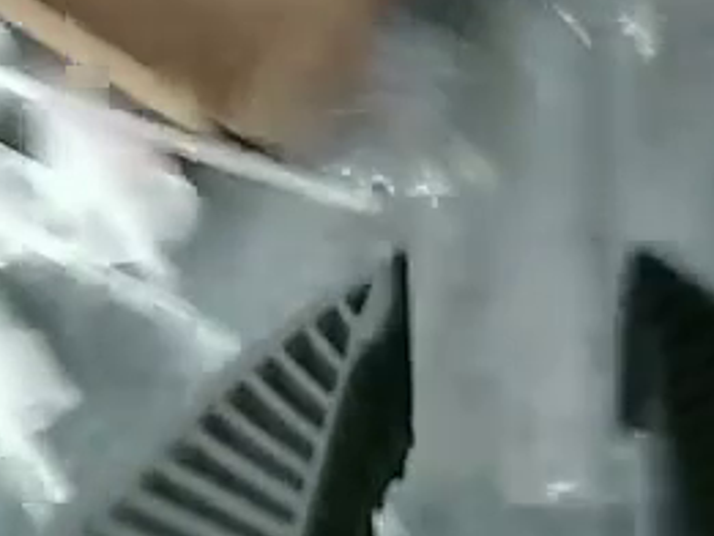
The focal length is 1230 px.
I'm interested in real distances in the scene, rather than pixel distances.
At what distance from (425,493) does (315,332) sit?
12.2 cm

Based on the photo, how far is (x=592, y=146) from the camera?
9.23 inches

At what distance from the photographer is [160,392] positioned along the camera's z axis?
0.256 metres

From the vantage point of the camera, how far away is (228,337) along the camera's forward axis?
0.253 metres

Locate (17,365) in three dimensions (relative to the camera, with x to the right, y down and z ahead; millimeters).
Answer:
(-67, 19, 266)

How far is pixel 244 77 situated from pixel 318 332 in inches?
5.67

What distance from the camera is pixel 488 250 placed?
240 mm

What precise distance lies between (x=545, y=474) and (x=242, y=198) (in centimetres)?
8.3

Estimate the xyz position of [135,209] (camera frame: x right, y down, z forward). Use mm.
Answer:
(-44, -12, 258)

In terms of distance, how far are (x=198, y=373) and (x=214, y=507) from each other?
6.02 inches

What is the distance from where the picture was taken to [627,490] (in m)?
0.227

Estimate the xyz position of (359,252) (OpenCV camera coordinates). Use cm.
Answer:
(0.1, -0.3, 24.8)

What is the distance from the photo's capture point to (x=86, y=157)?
0.261m

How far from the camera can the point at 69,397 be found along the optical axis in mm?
263

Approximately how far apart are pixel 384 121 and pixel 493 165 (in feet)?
0.080

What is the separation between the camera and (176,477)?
4.16 inches

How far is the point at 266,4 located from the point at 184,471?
0.169 metres

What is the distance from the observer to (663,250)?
229 millimetres
